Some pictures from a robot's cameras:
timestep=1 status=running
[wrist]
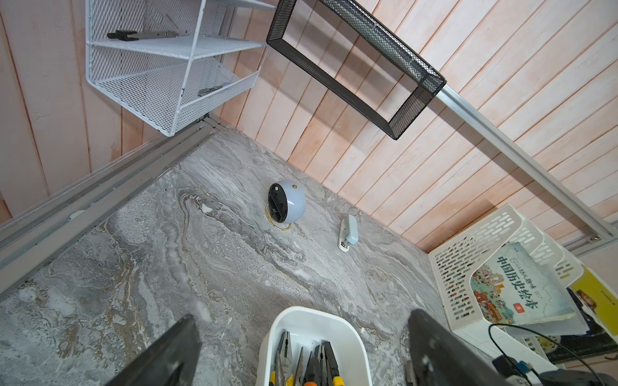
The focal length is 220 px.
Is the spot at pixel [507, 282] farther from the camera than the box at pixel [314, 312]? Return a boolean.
True
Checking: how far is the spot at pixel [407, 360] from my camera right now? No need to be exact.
Approx. 43 cm
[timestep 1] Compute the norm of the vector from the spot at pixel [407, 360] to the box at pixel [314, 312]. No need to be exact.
Approx. 26 cm
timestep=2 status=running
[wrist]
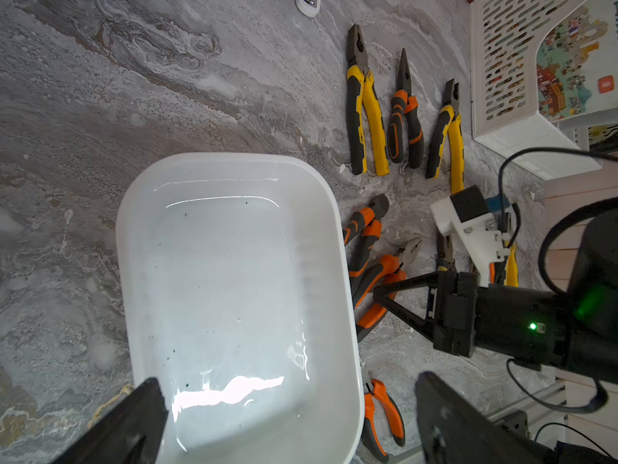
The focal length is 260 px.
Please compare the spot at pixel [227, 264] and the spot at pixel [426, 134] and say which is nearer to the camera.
The spot at pixel [227, 264]
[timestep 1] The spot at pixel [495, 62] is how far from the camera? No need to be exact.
Approx. 47 cm
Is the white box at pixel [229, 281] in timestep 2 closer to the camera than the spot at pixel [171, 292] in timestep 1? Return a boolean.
True
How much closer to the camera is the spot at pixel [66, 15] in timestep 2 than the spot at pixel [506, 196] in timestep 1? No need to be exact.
44 cm
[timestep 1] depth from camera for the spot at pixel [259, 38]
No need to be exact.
Approx. 54 cm
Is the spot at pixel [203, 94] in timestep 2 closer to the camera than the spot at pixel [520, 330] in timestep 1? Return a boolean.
True
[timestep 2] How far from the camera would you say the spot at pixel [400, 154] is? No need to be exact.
Approx. 36 cm
